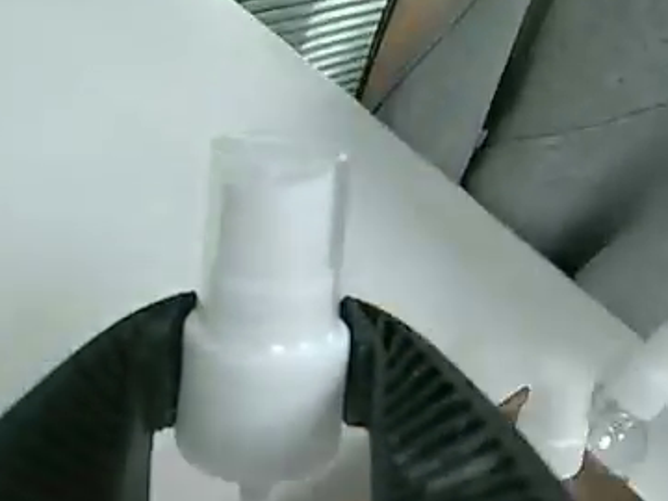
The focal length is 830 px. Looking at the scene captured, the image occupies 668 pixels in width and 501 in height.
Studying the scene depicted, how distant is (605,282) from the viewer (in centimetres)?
51.7

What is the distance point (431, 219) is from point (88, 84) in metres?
0.228

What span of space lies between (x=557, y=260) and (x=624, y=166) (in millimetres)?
81

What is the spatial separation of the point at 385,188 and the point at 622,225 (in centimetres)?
14.1

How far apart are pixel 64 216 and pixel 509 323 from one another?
25.3 centimetres

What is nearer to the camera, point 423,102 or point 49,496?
point 49,496

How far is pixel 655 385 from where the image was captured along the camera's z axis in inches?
12.40

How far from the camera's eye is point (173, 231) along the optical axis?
0.447m

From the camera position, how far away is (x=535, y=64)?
0.490 metres

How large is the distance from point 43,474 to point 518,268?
17.71 inches

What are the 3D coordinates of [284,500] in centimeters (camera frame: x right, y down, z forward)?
(-2.1, 10.6, 36.7)

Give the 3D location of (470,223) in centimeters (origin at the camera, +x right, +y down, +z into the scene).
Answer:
(8.6, -1.7, 53.1)

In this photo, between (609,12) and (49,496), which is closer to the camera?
(49,496)

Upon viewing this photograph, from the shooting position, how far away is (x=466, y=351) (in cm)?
46.0

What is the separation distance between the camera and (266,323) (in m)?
0.117

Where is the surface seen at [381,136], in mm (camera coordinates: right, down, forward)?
(32, -77, 564)

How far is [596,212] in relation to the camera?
1.658 ft

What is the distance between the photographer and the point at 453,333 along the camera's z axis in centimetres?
46.5

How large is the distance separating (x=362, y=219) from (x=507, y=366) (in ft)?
0.387

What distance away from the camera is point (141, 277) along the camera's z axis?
420 mm
